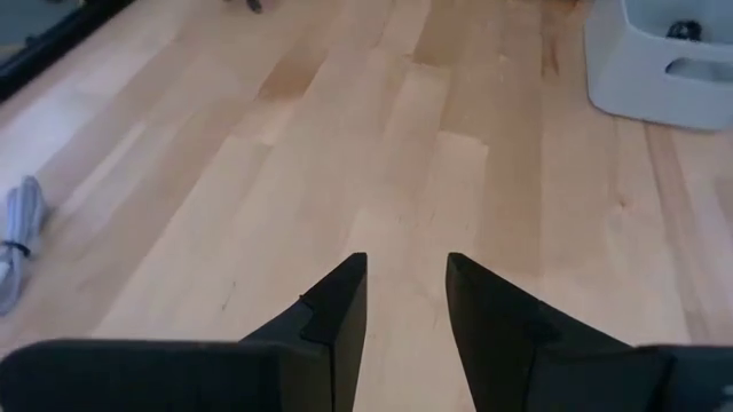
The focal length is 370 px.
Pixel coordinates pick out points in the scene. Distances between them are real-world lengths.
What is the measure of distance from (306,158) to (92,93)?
25.3 cm

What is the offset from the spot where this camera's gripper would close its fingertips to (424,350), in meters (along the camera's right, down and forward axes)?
(0.025, 0.070, 0.126)

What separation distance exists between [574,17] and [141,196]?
21.09 inches

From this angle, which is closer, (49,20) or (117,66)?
(117,66)

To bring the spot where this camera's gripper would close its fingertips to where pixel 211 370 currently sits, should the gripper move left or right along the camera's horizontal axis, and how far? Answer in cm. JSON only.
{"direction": "left", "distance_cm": 2.5}

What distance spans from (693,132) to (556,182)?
161mm

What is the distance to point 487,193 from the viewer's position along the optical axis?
30.7 centimetres

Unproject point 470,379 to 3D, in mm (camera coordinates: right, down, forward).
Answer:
(24, 40, 87)

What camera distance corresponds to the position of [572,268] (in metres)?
0.267

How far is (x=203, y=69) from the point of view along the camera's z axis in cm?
40.8

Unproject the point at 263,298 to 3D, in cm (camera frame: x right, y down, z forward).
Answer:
(-7.3, 6.1, 25.6)

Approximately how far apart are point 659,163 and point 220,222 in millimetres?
379

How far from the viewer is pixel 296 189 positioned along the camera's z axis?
31.1 cm

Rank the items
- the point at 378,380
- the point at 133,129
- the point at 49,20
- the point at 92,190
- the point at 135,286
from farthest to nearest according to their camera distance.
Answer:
the point at 49,20
the point at 133,129
the point at 92,190
the point at 135,286
the point at 378,380

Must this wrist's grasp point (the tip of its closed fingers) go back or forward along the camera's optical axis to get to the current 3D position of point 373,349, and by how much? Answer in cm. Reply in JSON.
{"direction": "forward", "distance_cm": 12.7}

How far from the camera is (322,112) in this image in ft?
1.200

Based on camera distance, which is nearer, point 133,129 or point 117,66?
point 133,129

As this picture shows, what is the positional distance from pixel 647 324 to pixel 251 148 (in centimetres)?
33.5

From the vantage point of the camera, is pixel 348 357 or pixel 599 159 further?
pixel 599 159

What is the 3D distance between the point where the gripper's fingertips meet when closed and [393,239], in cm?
17.3

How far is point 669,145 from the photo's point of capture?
336 mm

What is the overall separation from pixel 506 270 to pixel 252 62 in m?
0.345

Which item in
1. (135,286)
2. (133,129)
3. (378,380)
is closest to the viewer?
(378,380)

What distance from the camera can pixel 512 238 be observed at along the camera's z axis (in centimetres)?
28.2

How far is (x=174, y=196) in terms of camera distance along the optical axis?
0.308 metres

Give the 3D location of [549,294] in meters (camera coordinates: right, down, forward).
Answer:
(0.125, 0.059, 0.256)

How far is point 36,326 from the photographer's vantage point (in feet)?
0.803
